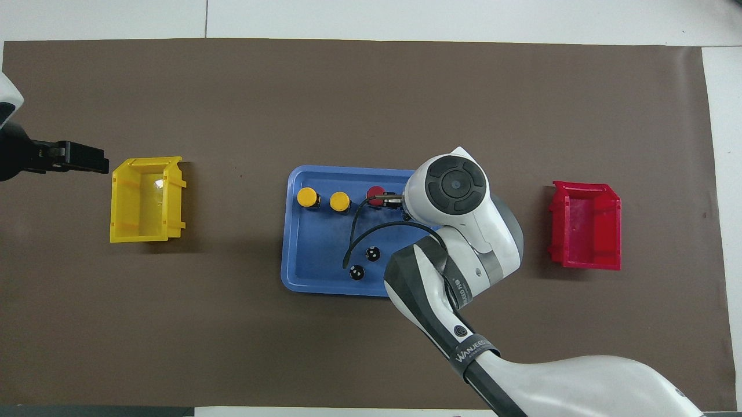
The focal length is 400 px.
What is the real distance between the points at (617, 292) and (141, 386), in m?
1.008
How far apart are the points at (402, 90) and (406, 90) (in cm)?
0.9
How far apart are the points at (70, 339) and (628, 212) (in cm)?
120.0
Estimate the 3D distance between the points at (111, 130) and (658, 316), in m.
1.249
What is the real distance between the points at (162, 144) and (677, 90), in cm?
115.1
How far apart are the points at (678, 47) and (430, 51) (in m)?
0.559
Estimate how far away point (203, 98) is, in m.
0.884
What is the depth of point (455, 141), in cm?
87.7
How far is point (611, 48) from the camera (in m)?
0.894
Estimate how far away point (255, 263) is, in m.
0.844
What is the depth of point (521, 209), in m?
0.853
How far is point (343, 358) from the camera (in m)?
0.818
